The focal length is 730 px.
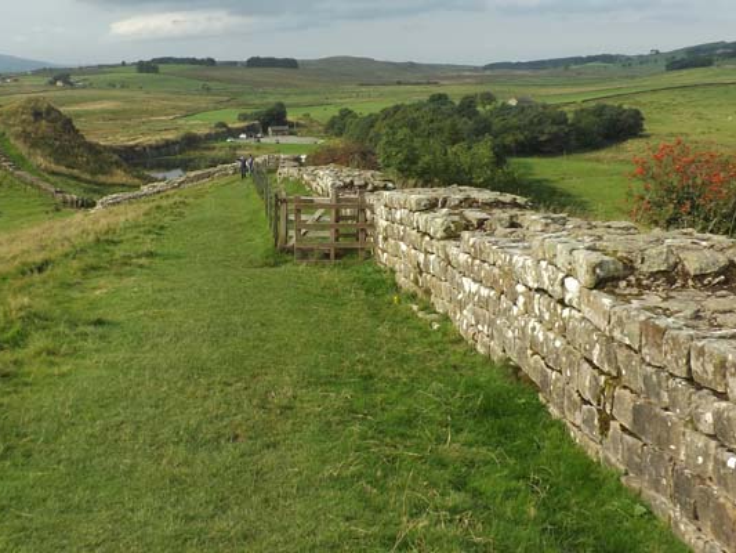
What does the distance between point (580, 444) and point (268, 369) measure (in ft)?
13.0

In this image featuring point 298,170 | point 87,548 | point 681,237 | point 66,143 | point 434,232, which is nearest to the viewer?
point 87,548

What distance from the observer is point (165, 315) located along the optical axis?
482 inches

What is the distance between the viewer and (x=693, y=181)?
18847 millimetres

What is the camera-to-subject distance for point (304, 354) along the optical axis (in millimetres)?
10493

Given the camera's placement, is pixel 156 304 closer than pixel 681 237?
No

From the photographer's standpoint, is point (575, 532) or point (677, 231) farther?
point (677, 231)

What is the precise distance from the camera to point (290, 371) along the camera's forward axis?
9722 mm

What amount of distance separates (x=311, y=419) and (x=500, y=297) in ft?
11.2

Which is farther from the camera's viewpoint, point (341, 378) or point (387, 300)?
point (387, 300)

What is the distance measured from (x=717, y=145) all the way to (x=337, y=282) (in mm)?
60634

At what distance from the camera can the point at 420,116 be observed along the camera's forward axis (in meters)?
79.1

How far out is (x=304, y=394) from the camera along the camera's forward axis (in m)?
8.92

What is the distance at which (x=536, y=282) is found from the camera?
913cm

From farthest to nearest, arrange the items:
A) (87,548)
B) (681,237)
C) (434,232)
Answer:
(434,232), (681,237), (87,548)

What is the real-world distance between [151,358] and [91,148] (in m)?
52.7

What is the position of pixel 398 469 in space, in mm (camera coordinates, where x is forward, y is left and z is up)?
(7229, -276, -1880)

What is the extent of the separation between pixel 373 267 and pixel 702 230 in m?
7.61

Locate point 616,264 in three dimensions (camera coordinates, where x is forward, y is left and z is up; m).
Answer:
(7.88, -2.48, 0.12)

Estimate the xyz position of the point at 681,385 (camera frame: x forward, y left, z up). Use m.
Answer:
(6.38, -2.50, -0.88)

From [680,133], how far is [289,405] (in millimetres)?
79325

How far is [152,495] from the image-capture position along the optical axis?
640 centimetres

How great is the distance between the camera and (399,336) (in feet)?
38.8
